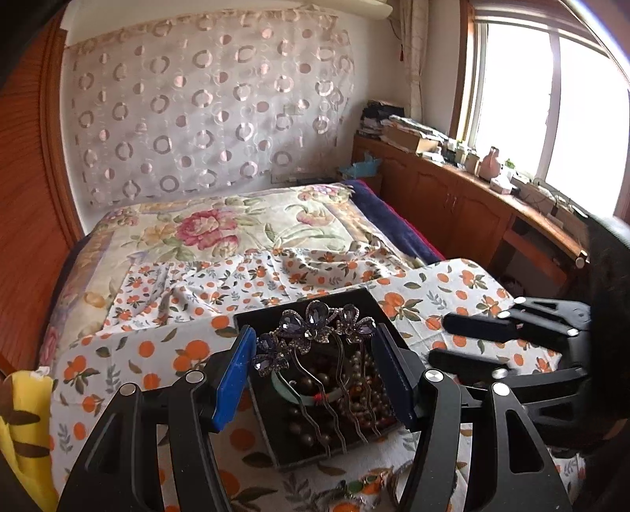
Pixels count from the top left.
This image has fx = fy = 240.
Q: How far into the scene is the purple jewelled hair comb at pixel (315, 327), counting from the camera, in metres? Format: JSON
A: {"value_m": 0.121}
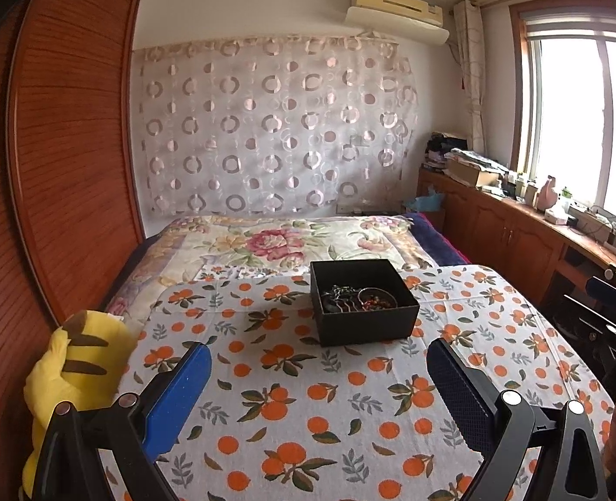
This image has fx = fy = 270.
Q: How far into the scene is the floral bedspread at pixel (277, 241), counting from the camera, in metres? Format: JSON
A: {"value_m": 1.239}
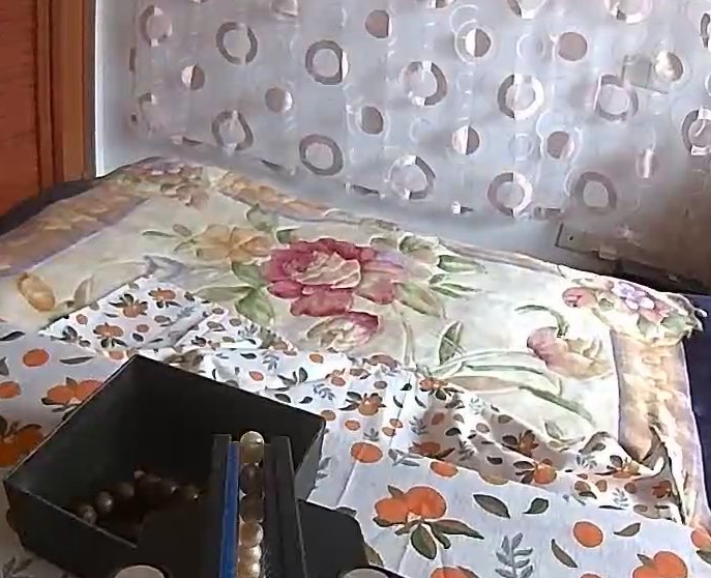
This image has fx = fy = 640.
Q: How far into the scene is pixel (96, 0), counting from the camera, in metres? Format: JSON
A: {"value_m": 2.072}
